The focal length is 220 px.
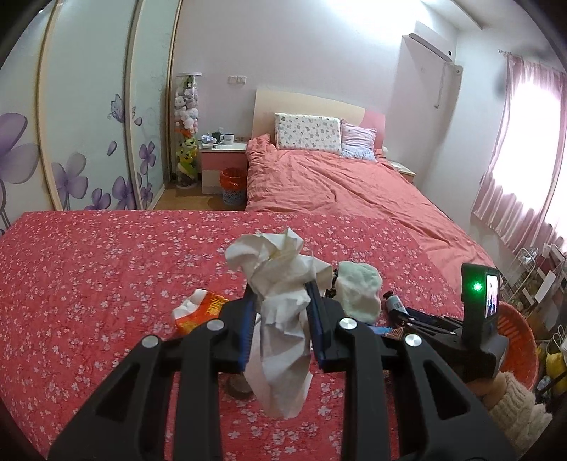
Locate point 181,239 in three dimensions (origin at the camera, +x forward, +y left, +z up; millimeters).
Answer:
(355, 178, -13)

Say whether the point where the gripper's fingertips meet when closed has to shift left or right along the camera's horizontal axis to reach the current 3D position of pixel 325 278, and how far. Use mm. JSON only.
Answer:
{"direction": "right", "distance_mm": 23}

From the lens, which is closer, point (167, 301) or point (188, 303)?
point (188, 303)

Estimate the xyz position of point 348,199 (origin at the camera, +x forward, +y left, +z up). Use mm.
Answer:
(1217, -379, 190)

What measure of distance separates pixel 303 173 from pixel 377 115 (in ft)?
4.770

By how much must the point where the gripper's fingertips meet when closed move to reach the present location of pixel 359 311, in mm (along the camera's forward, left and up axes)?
(120, -97, -65)

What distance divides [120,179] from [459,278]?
1.981 m

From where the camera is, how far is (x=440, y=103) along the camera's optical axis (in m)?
2.019

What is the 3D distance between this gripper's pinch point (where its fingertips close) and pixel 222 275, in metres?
0.198

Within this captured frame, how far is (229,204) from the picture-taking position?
1.831 metres

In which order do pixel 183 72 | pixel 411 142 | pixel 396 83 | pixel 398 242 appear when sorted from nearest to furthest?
pixel 398 242
pixel 183 72
pixel 396 83
pixel 411 142

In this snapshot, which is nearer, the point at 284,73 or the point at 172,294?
the point at 172,294

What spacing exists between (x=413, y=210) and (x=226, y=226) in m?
1.311

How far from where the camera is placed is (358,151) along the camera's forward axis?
201.7cm

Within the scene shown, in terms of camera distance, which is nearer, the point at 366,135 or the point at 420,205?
the point at 420,205

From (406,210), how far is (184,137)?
195.7cm

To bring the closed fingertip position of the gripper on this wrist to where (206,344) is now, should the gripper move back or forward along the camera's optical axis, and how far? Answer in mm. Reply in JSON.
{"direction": "back", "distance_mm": 67}

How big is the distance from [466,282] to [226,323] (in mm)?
215

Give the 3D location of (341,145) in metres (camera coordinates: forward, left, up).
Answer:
(1.999, -0.581, 0.861)

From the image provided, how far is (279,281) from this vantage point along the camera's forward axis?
107 millimetres

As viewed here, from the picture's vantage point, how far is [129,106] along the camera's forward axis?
0.960 m

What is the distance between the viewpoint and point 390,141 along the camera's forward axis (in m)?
2.311

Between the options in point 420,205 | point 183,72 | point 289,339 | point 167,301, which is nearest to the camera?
point 289,339

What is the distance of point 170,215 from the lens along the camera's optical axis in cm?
41.0

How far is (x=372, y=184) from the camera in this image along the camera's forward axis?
1.523 metres

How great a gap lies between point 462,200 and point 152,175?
3.496m

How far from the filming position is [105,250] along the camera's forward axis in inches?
11.50
